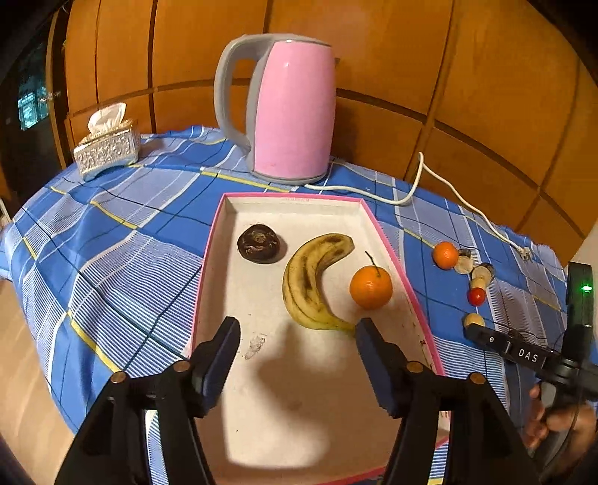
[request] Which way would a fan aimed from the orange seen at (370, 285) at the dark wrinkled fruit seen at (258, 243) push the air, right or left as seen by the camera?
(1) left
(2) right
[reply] 1
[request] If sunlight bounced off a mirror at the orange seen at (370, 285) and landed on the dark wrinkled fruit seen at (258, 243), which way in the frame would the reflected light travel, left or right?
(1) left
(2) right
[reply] 1
